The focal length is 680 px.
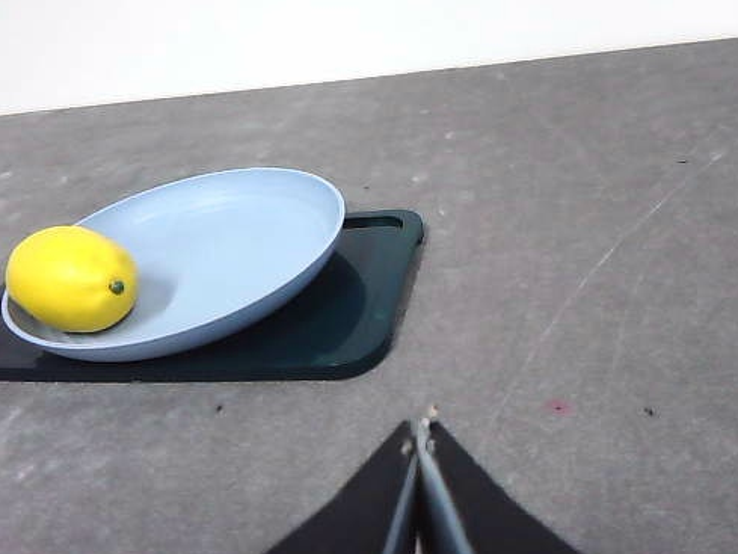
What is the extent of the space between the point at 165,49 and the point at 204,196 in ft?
1.260

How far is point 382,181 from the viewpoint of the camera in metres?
0.526

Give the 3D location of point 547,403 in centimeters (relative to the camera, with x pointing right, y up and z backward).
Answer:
(7.8, -5.6, -29.3)

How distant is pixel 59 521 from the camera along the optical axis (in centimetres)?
28.9

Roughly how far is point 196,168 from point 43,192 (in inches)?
5.47

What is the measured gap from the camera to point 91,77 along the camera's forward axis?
84.1cm

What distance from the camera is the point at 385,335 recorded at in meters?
0.343

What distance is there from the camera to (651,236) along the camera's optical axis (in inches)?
15.39

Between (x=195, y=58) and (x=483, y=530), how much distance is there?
0.796 meters

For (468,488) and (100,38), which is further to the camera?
(100,38)

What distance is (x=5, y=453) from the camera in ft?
1.093

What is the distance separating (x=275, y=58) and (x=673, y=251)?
0.544 meters

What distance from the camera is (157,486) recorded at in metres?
0.296

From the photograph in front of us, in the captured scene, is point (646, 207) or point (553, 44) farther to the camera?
point (553, 44)

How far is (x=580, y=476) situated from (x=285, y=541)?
199 mm

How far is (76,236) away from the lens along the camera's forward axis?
0.382m

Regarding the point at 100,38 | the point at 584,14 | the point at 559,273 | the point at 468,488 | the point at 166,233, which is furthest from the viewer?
the point at 100,38

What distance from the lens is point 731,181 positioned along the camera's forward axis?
0.428 m

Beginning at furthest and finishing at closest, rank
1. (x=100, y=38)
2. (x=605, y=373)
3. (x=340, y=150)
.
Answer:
(x=100, y=38)
(x=340, y=150)
(x=605, y=373)

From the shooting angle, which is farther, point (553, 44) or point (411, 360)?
point (553, 44)

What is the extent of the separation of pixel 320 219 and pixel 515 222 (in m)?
0.125

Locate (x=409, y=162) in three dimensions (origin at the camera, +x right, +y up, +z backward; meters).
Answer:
(0.033, 0.092, -0.549)

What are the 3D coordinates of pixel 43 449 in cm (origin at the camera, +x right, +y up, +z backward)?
(-15.3, -8.1, -33.0)
